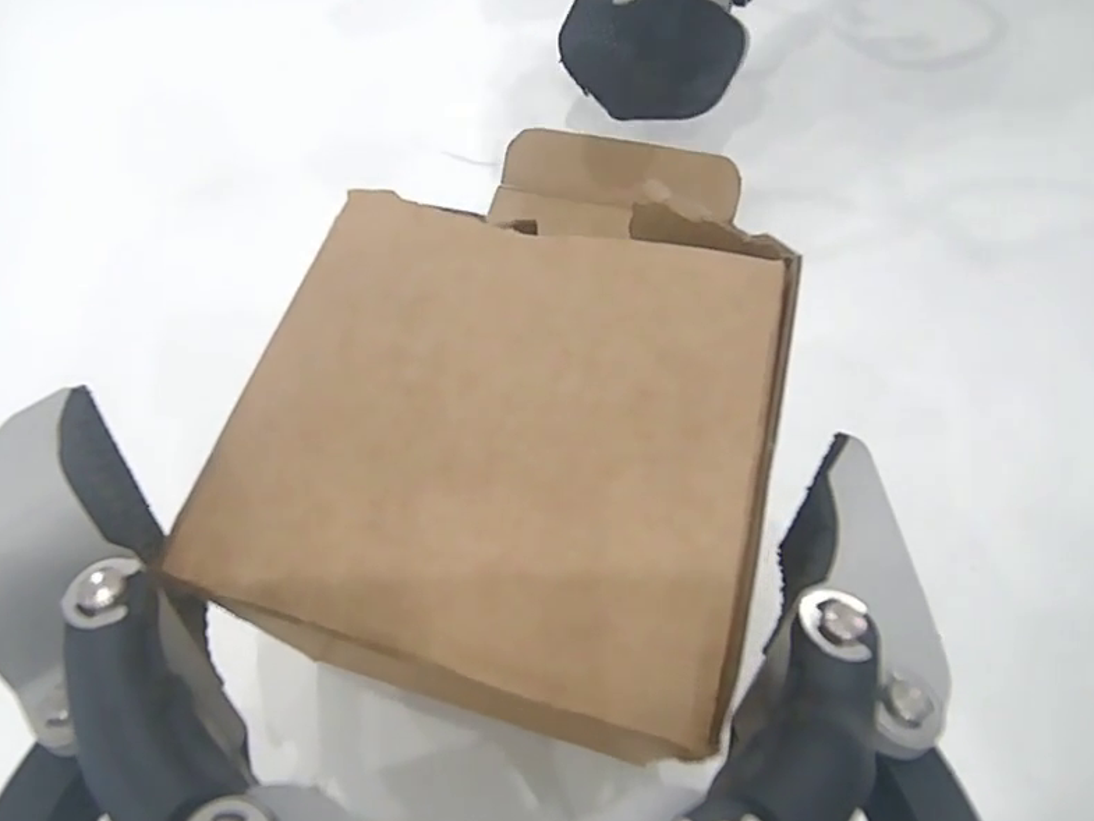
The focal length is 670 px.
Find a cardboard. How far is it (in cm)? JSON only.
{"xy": [482, 480], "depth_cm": 9.5}
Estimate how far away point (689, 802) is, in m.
0.063
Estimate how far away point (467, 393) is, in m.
0.102
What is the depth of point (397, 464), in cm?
9.7
